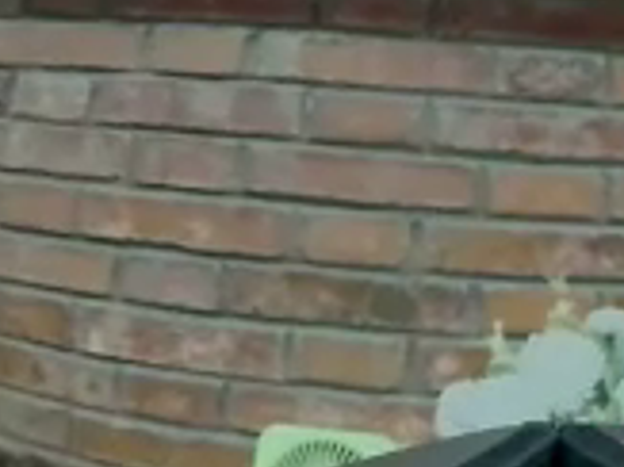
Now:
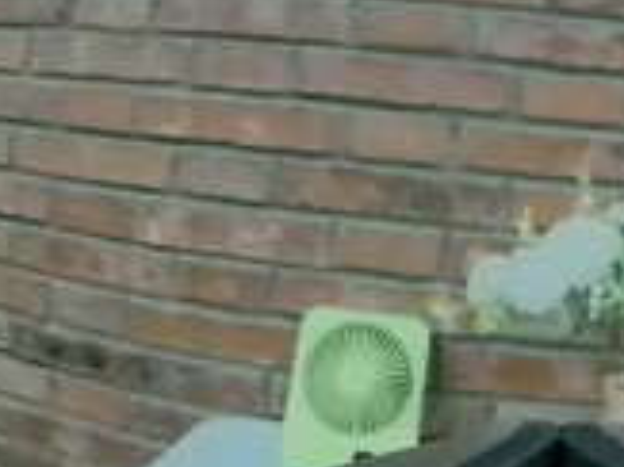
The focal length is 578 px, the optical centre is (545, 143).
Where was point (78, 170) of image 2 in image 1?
[16, 271]
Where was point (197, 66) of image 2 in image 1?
[139, 162]
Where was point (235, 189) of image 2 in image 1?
[182, 296]
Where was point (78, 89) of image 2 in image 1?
[15, 184]
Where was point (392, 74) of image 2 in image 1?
[348, 170]
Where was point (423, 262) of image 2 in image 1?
[386, 373]
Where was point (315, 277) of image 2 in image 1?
[271, 391]
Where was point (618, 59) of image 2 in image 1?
[589, 147]
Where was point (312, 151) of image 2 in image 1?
[263, 254]
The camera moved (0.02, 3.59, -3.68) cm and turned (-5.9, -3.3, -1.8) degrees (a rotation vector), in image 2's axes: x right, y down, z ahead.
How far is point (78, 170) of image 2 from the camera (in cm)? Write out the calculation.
Same point in image 1: (16, 271)
Lens distortion: too large to triangulate
Depth ≈ 56.7 cm
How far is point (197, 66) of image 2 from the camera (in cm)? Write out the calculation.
Same point in image 1: (139, 162)
Lens distortion: too large to triangulate
Depth ≈ 57.8 cm
